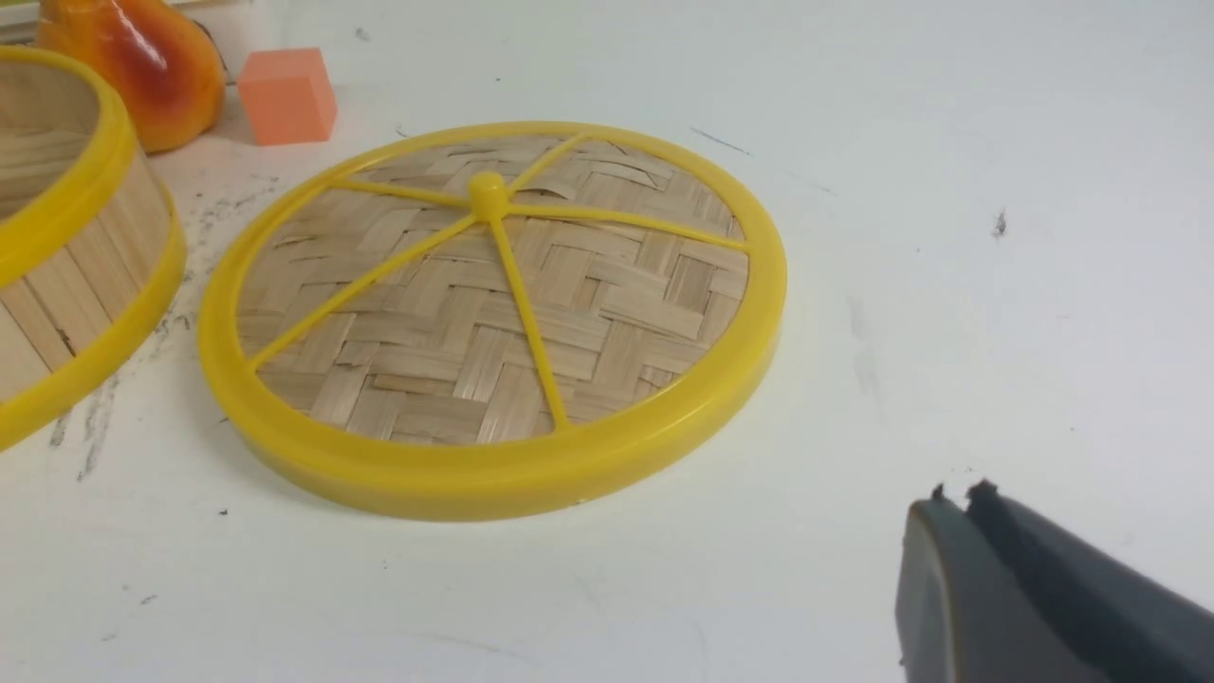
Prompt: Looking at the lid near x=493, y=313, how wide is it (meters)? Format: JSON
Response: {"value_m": 0.214}

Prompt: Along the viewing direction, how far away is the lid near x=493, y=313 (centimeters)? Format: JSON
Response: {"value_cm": 30.0}

